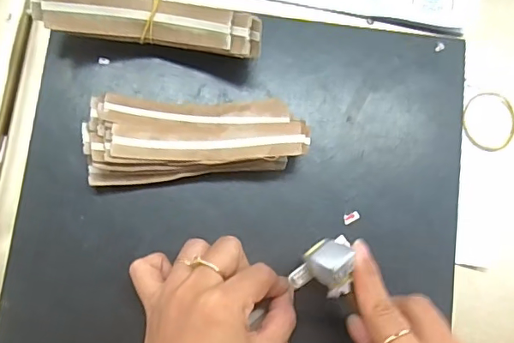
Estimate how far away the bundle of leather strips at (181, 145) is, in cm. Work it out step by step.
Edges: (81, 139), (310, 139)
Physical size ≈ 15.3 cm
Apparent size = 310 − 81 = 229 px
Focal length ≈ 490 px
Depth = focal length × physical size / apparent size = 490 × 15.3 / 229 = 32.7 cm
